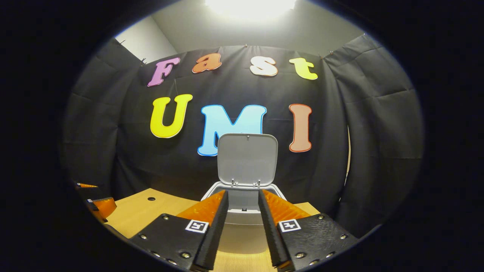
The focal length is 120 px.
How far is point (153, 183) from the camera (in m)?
0.594
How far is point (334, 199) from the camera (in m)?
0.535
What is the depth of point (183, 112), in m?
0.601
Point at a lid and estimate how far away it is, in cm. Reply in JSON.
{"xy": [247, 150], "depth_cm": 37.4}
